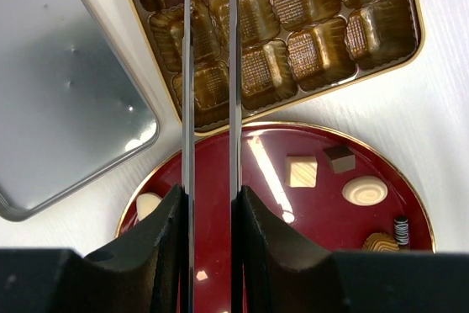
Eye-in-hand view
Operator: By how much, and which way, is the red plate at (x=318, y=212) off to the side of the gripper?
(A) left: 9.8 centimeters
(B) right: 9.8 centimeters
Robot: (B)
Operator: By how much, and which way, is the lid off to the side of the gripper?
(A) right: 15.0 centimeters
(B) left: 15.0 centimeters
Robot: (B)
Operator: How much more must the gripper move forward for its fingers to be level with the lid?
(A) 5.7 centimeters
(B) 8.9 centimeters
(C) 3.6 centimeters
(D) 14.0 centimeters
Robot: (D)
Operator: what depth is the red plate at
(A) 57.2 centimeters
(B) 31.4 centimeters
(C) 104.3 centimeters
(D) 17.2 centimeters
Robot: (B)
